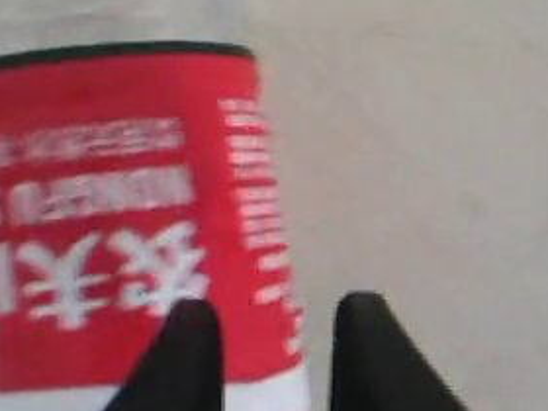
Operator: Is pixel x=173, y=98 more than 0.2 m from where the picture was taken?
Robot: No
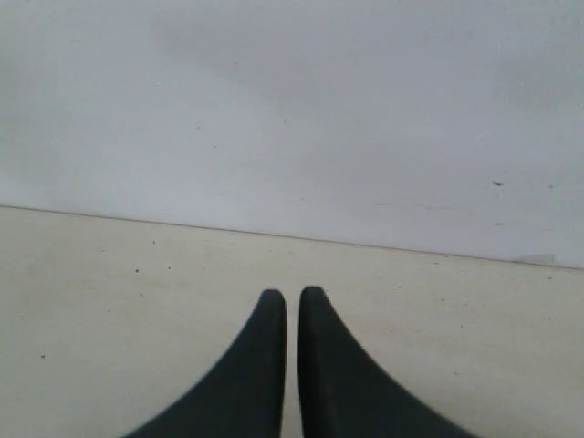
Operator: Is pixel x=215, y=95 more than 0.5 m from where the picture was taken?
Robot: No
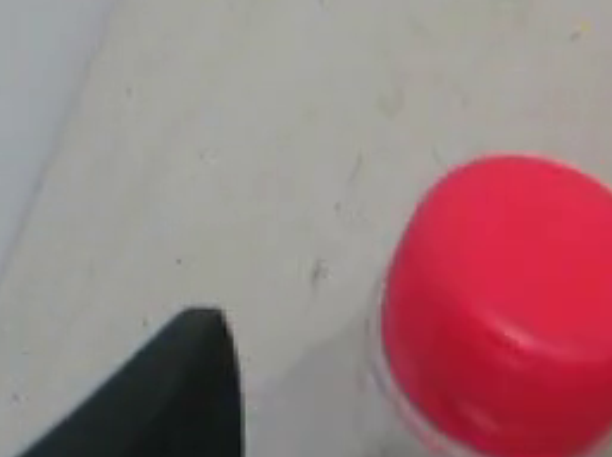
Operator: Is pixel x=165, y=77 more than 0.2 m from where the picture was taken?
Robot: Yes
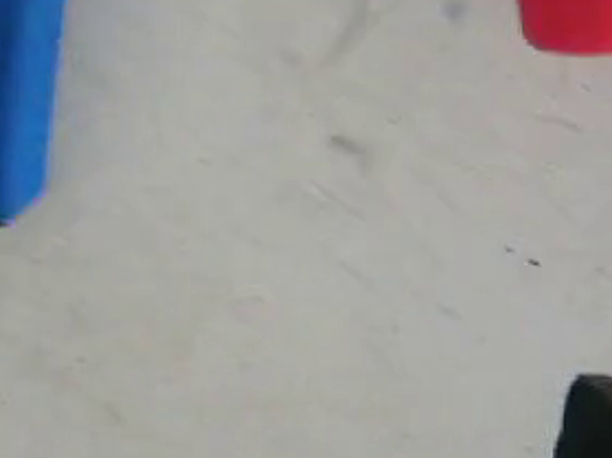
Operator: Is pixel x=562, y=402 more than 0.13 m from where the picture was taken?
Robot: Yes
